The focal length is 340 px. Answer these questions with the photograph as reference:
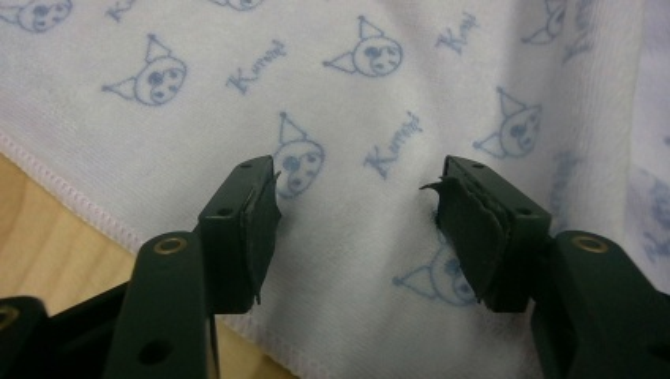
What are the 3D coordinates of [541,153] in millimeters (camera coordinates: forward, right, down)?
(105, 64, -11)

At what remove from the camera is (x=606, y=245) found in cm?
6.9

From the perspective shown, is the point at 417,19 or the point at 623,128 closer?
the point at 623,128

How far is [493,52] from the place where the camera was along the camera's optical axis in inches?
5.19

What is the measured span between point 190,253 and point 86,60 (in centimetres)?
10.2

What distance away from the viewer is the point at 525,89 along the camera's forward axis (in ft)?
0.394

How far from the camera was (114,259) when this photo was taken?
4.06 inches

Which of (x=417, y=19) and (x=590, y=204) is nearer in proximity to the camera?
(x=590, y=204)

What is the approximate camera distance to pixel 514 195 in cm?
7.9

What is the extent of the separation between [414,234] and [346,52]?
76 millimetres

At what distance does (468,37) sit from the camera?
0.443 ft

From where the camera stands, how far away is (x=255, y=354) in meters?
0.085

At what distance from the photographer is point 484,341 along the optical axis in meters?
0.086

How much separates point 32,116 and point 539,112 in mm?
163

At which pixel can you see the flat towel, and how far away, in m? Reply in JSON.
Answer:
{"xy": [354, 101], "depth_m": 0.121}

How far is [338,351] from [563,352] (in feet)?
0.159

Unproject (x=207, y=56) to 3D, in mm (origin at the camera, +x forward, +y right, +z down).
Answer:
(129, -48, -51)

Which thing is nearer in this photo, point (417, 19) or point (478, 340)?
point (478, 340)
